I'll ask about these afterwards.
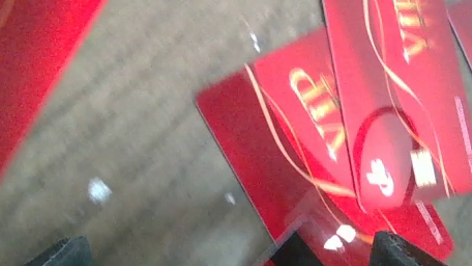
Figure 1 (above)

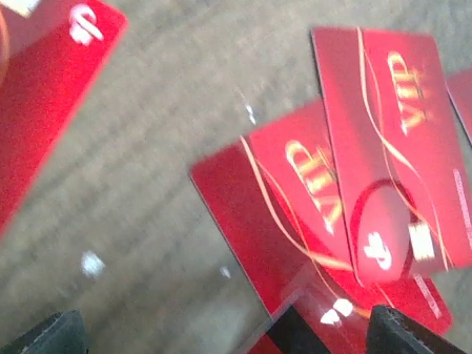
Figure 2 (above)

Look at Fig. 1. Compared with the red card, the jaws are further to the left in the image.
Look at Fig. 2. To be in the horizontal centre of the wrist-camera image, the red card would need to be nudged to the left.
